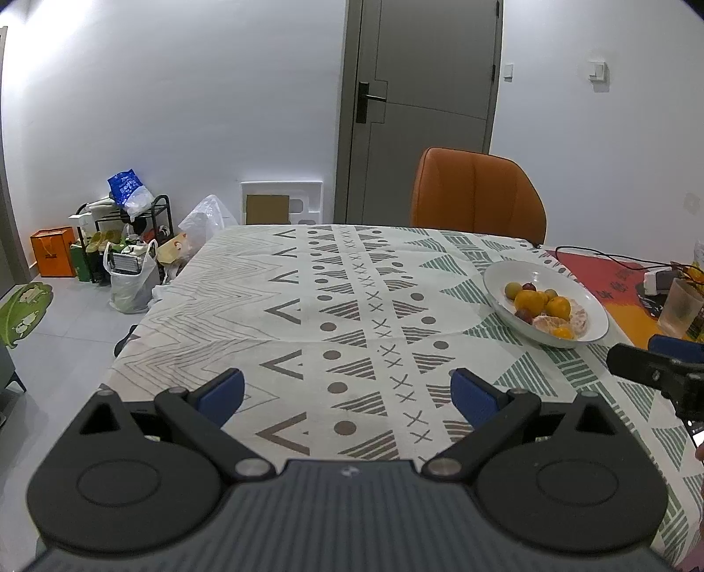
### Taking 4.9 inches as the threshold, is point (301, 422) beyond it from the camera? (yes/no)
yes

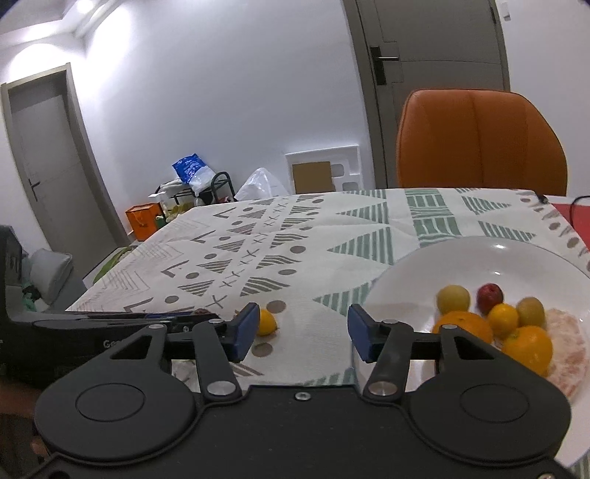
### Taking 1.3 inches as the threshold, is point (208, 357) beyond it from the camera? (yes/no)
yes

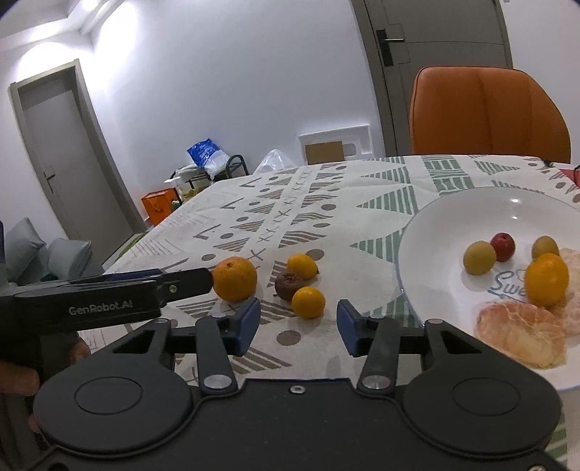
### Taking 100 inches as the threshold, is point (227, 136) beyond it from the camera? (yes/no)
no

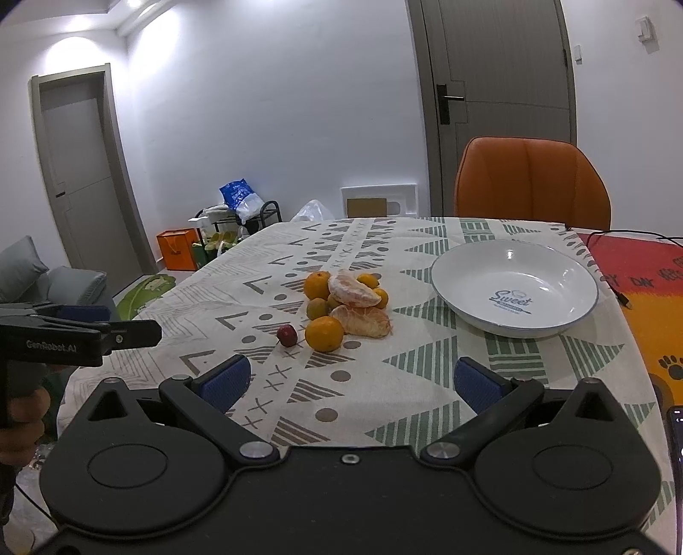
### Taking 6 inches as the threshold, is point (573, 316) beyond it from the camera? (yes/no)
yes

